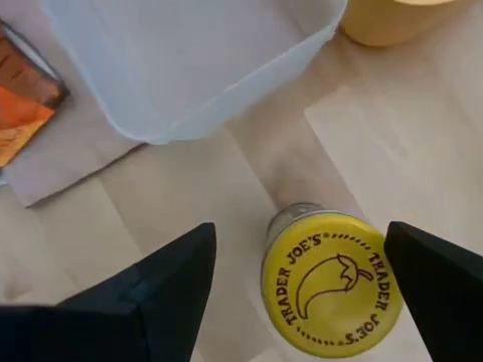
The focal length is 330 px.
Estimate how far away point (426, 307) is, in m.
0.084
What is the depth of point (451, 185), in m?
0.208
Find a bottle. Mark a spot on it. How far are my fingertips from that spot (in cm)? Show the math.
Where the fingertips would meet: at (305, 236), depth ~ 10.9 cm
Bottle: at (332, 285), depth ~ 10.3 cm
Forward = object depth - fingertip depth = 10.3 - 10.9 = -0.6 cm
Right of the fingertips ~ 0.8 cm
Down from the fingertips ~ 1.5 cm
Total distance = sqrt(forward**2 + right**2 + down**2) = sqrt((-0.6)**2 + 0.8**2 + 1.5**2) = 1.8 cm
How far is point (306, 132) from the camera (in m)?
0.212
